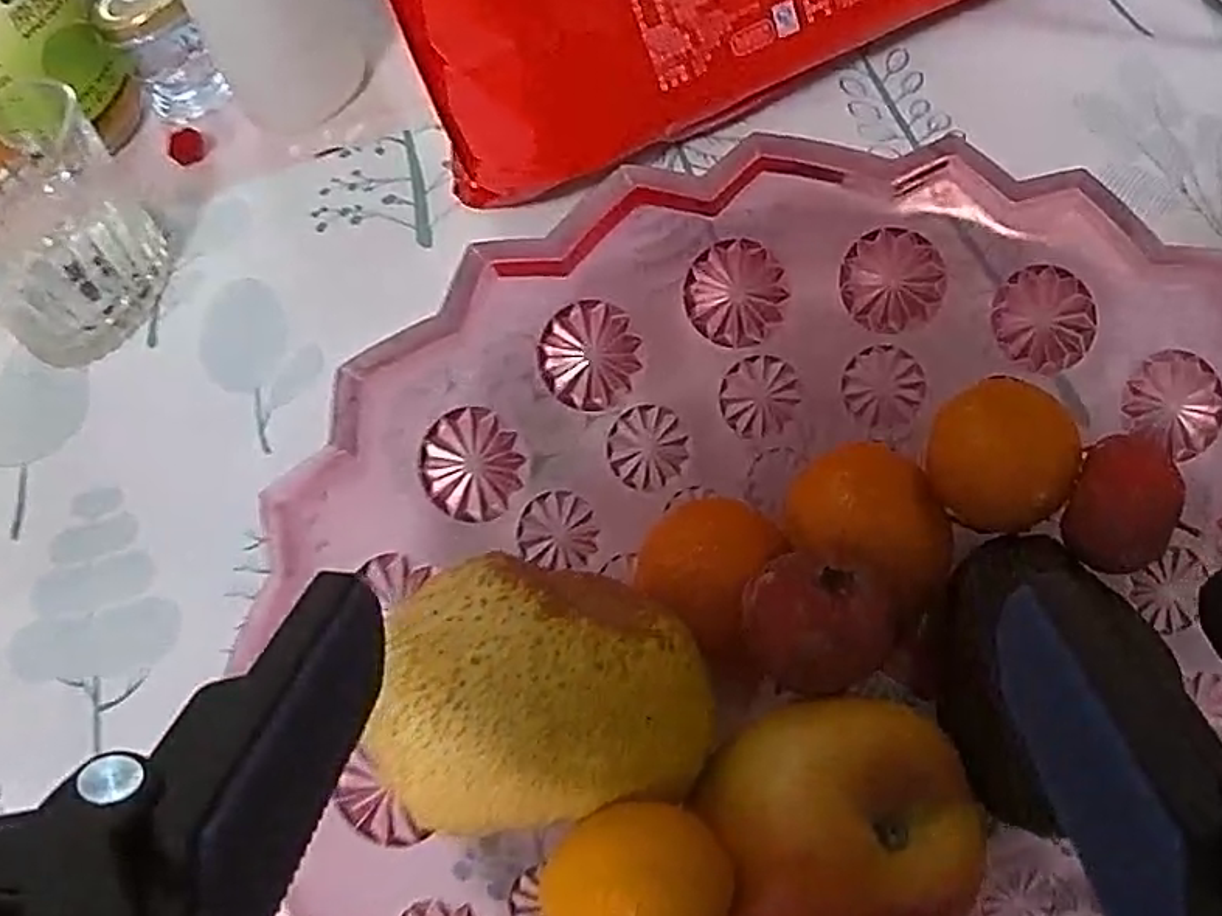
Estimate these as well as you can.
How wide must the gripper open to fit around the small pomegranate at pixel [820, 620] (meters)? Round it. approx. 0.04 meters
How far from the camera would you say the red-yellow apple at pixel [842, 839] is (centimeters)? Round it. approx. 17 centimeters
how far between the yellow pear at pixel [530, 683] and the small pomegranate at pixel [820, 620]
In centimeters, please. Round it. approx. 6 centimeters
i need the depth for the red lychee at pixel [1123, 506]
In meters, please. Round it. approx. 0.21 meters
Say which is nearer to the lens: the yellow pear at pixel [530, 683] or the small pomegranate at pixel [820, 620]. the yellow pear
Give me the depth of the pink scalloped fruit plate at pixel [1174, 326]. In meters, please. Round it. approx. 0.23 meters
